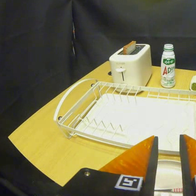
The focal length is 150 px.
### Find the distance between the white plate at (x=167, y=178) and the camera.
It's roughly 0.256 metres from the lens.

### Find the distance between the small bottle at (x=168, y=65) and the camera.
It's roughly 0.496 metres from the lens.

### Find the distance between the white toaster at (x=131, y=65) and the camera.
It's roughly 0.500 metres from the lens.

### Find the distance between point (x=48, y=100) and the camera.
It's roughly 1.081 metres from the lens.

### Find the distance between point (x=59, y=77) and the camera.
It's roughly 1.093 metres from the lens.

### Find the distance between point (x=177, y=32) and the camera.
It's roughly 0.669 metres from the lens.

